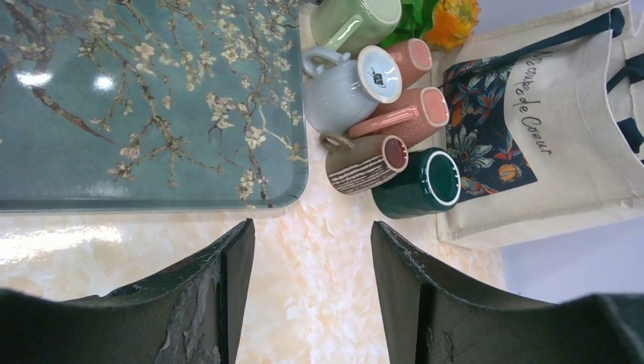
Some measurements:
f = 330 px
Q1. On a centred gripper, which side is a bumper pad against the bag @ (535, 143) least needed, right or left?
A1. left

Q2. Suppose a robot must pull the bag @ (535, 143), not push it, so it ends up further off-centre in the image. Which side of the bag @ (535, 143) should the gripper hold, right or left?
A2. right

